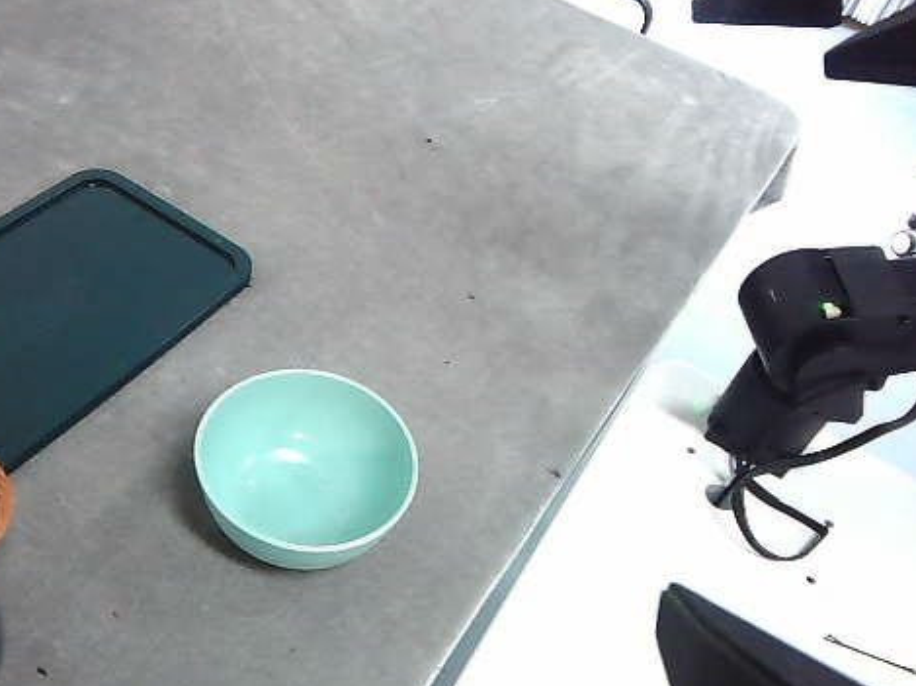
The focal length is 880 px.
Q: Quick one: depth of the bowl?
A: 20.4 inches.
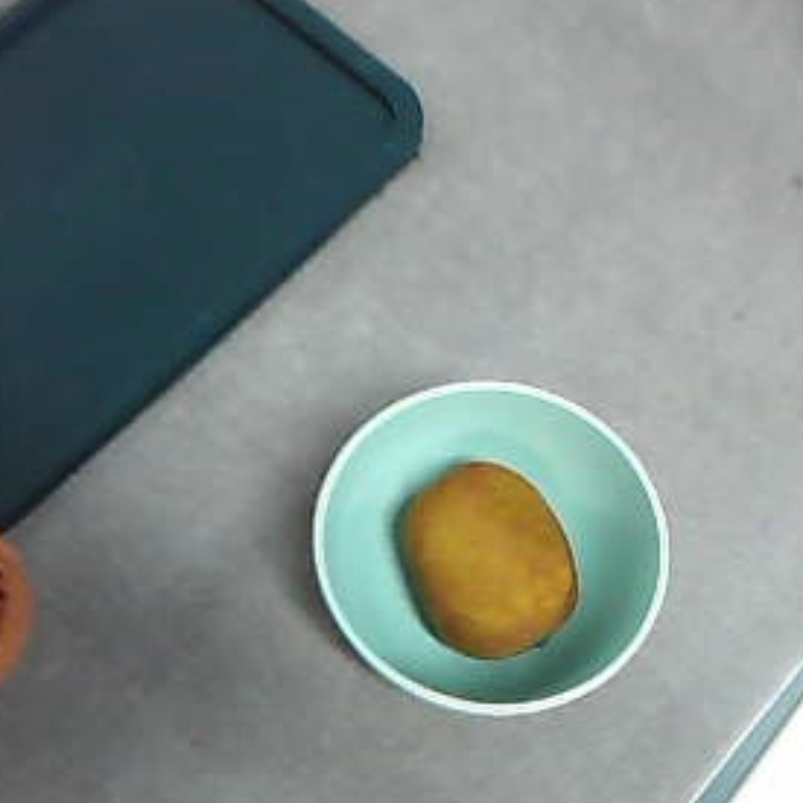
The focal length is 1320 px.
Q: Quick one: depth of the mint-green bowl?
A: 18.7 inches.
